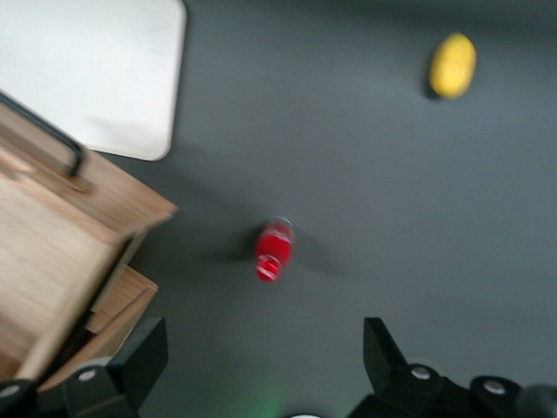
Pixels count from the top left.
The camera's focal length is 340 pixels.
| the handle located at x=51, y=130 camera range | 30.6 cm |
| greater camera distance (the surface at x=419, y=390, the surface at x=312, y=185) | The surface at x=312, y=185 |
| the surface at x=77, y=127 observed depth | 58.0 cm |
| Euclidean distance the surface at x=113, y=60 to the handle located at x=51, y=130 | 31.4 cm |
